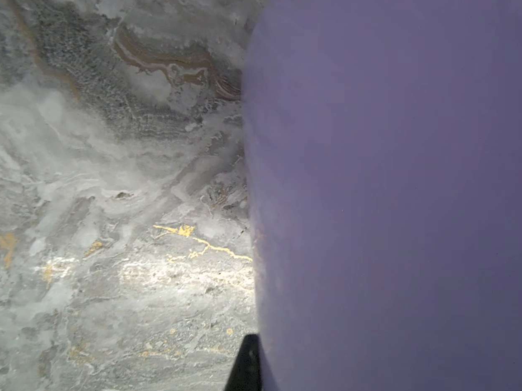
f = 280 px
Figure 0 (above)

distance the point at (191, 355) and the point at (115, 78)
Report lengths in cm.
Approximately 18.3 cm.
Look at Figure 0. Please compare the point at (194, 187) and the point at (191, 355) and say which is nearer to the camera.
The point at (194, 187).
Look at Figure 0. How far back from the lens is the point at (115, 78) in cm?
Approximately 15.0 cm.
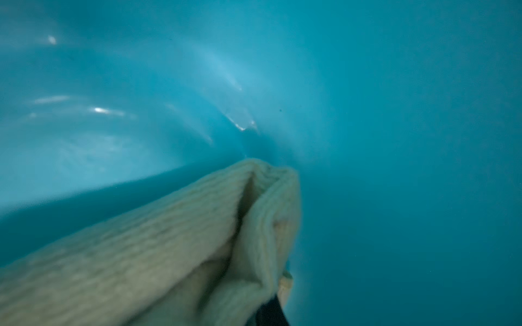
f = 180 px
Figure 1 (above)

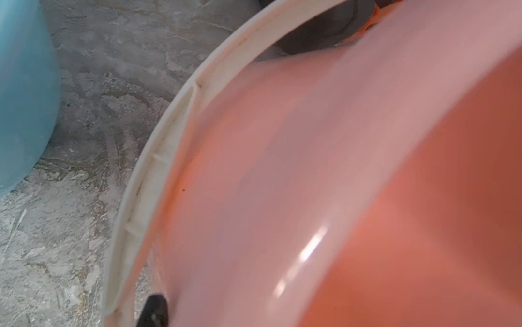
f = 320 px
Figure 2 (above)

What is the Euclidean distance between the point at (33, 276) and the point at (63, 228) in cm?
Approximately 3.5 cm.
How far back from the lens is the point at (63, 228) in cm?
Approximately 21.7 cm.
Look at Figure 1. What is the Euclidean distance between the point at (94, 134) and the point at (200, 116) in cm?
Approximately 3.5 cm.
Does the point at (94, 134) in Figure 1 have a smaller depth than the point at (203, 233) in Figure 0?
Yes.
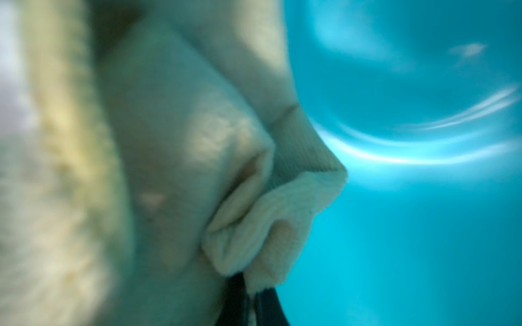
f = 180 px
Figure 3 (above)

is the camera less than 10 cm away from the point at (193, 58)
Yes.
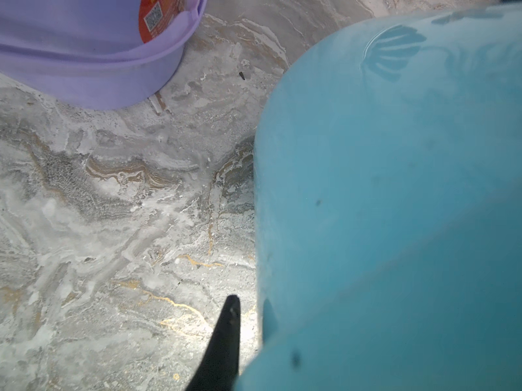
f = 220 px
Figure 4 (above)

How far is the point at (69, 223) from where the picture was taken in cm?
Approximately 19.0 cm.
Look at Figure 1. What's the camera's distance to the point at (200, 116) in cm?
Approximately 7.3 cm.
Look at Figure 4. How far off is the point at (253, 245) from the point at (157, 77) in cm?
Approximately 17.2 cm.
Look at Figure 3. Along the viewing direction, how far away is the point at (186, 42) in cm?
Approximately 5.6 cm.
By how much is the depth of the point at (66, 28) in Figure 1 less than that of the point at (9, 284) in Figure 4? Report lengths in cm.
12.7 cm.
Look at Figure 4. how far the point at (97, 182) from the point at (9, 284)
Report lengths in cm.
Approximately 10.3 cm.
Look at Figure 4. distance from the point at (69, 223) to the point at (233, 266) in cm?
Approximately 15.1 cm.
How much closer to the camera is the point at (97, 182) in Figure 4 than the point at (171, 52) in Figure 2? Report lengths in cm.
6.7 cm.
